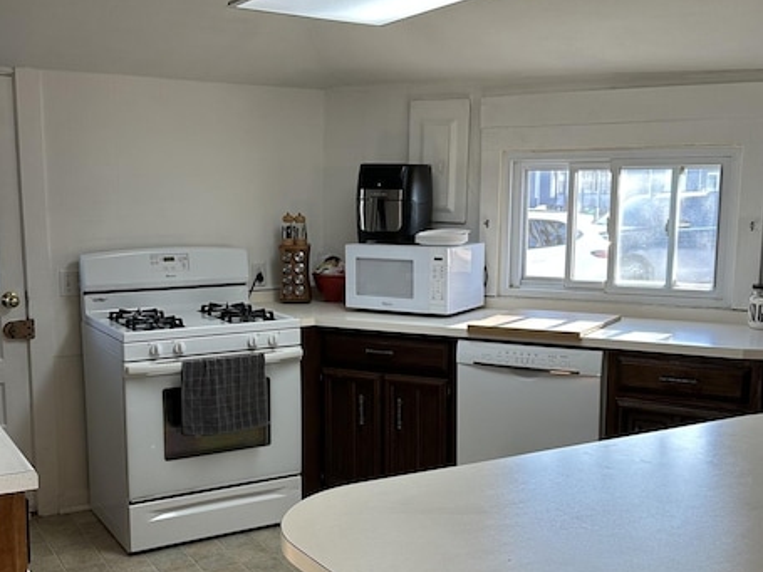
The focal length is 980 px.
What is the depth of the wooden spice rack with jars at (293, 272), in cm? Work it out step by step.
Edge pixels: (295, 241), (294, 304)
Physical size ≈ 30.4 cm
Size in pixels = sqrt((295 - 294)^2 + (304 - 241)^2) = 63 px
Distance from the camera = focal length * physical size / size in pixels = 980 * 30.4 / 63 = 472.9 cm
